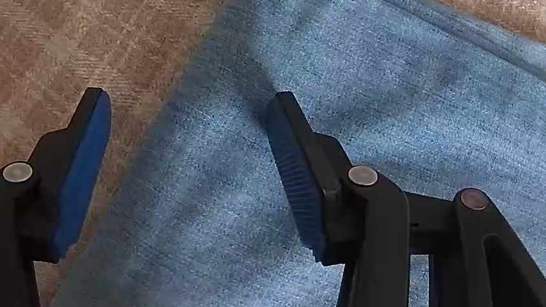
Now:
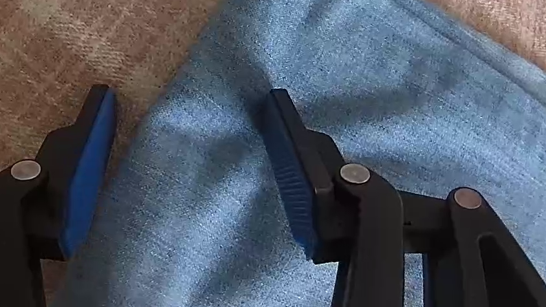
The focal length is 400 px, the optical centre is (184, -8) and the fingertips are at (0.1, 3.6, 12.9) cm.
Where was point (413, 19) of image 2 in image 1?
[408, 17]
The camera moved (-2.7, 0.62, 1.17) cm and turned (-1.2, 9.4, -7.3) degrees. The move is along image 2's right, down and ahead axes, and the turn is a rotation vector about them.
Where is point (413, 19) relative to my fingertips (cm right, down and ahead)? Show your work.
Match in image 1: (408, 17)
Lens distortion: large, but it has little effect on this depth
With the camera's turn undone = (408, 17) rotated by (1.2, -9.4, 7.3) degrees = (324, 29)
Disparity in x = 324 − 413 = -89 px
Pixels from centre = 324 − 184 = 140 px
Depth = (focal length × move right − pixels from centre × move ahead) ÷ disparity = (400 × (-2.7) − 140 × 1.17) ÷ (-89) = (-1080 − 163.8) ÷ (-89) = -1243.8 ÷ (-89) = 14.0 cm
Right of the camera ≈ 9.1 cm
Down from the camera ≈ 1.1 cm
Offset = (right, down, depth) − fingertips = (9.1, 1.1, 14.0) − (0.1, 3.6, 12.9) = (9.0, -2.5, 1.1) cm
Is that point where the fingertips would close? no
